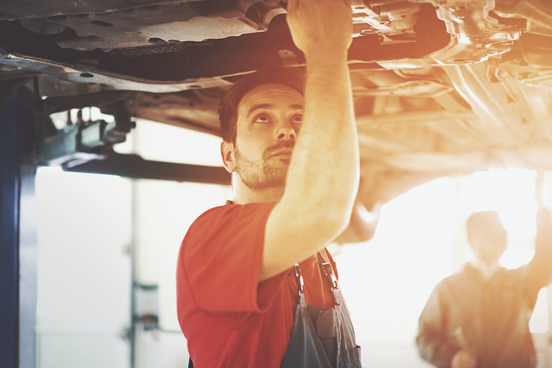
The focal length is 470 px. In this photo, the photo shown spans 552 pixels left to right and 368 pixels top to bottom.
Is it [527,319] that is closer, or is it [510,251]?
[527,319]

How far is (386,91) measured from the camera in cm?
175

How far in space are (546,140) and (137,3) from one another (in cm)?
239

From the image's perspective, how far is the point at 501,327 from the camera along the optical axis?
2.26 metres

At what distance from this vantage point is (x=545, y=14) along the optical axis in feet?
3.21

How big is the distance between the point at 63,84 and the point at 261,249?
132 cm

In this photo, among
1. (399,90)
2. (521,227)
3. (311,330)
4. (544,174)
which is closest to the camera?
(311,330)

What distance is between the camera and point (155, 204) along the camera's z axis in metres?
6.26

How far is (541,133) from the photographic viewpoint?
96.2 inches

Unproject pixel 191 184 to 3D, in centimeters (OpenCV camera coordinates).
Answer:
(-114, 1, 630)

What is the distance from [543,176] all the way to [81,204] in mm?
5451

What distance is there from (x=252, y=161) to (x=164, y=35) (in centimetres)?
37

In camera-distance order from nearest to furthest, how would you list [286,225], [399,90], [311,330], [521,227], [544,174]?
1. [286,225]
2. [311,330]
3. [399,90]
4. [544,174]
5. [521,227]

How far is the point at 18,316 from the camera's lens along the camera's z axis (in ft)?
7.90

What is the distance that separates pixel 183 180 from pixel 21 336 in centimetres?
117

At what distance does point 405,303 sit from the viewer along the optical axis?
5.42 m

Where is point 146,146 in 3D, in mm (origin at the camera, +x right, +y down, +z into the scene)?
(-1786, -520, 6406)

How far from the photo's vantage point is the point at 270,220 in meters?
0.83

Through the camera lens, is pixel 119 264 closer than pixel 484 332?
No

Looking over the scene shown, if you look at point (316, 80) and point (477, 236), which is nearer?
point (316, 80)

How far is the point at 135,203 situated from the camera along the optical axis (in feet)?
20.3

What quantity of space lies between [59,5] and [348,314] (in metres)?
1.01

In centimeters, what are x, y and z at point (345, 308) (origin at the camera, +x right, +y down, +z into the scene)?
(18, 33, 124)
